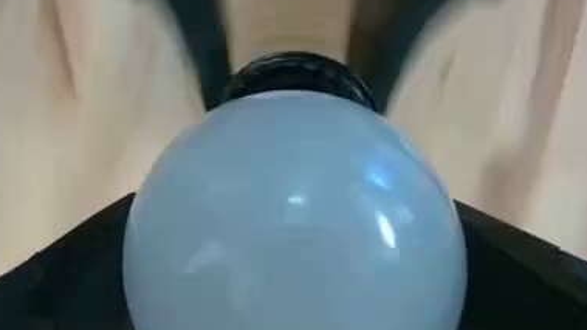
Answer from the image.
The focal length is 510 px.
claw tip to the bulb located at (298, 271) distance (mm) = 30
